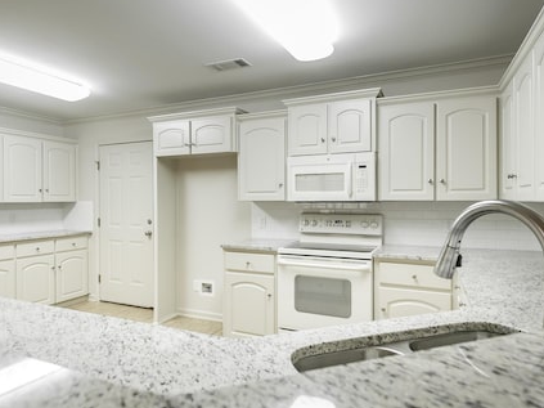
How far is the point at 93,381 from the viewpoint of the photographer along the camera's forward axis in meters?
0.44

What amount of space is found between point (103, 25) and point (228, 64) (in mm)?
970

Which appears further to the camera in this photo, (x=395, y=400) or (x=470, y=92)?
(x=470, y=92)

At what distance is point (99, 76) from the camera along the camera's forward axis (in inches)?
117

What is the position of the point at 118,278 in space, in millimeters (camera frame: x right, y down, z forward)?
(-1875, 907, 4282)

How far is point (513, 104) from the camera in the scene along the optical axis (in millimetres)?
2126

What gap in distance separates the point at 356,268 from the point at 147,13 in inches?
85.3

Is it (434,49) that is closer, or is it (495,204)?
(495,204)

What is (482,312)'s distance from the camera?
45.9 inches

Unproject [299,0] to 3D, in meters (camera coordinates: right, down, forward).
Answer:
(0.14, -1.03, 1.77)

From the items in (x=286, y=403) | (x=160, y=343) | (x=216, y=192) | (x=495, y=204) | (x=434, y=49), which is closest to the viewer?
(x=286, y=403)

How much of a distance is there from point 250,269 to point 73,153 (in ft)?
9.90

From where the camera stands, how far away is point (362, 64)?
2.85m

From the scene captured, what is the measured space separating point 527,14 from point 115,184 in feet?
13.7

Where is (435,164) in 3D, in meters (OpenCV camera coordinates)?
(1.24, -0.31, 2.70)

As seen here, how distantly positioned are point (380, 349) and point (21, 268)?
4.03m

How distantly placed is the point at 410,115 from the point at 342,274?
1.34 metres

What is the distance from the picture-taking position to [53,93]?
2.93 meters

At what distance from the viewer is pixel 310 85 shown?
3.35m

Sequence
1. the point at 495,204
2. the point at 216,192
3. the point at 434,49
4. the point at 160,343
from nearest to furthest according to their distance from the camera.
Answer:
the point at 160,343 → the point at 495,204 → the point at 434,49 → the point at 216,192

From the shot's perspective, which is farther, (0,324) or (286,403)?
(0,324)

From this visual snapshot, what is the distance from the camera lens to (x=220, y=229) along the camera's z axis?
12.5 feet

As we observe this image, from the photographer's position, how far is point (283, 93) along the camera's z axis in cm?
348
